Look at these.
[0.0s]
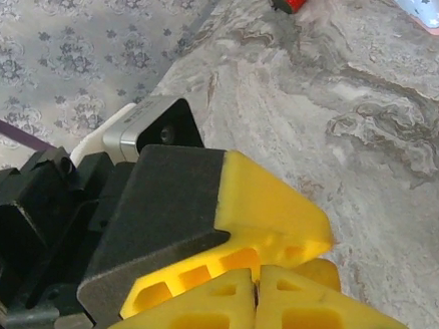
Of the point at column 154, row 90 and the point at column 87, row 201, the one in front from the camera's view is the point at column 87, row 201.
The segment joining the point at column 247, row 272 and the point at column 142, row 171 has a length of 5 cm.
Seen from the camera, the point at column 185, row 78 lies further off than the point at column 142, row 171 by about 40 cm.
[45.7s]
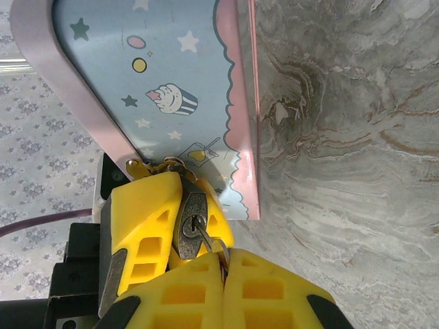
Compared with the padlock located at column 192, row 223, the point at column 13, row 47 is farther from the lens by 57 cm.
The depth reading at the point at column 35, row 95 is 74 cm.
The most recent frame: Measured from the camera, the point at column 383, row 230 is 14 cm away.
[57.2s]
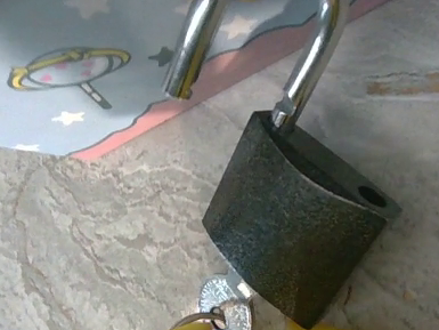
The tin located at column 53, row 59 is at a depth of 8 cm.
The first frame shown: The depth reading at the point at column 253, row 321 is 7 cm.
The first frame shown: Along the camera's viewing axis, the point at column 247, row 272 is 9 cm out.
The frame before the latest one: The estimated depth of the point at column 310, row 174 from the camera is 20 cm.
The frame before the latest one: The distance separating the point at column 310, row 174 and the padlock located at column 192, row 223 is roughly 11 cm.
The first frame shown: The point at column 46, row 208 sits 12 cm from the camera.
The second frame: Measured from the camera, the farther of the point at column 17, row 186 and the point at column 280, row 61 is the point at column 17, row 186.
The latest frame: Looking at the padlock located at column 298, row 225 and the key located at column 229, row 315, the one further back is the key.
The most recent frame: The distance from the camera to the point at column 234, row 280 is 10 cm.
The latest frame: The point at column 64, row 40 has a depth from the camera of 8 cm.
